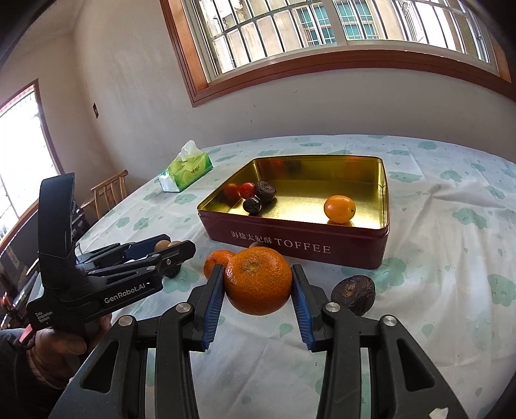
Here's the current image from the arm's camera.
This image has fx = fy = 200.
Operator: What's the orange seen at (258, 275)'s width?
Robot: 0.04 meters
Operator: Which one's further back, the dark wrinkled avocado seen at (355, 293) or the orange seen at (258, 275)?
Robot: The dark wrinkled avocado
Operator: Judging from the image, how far is the dark wrinkled avocado seen at (355, 293) from the green tissue pack seen at (192, 163)?
Robot: 0.48 meters
Operator: depth from camera for the green tissue pack
Robot: 0.49 meters
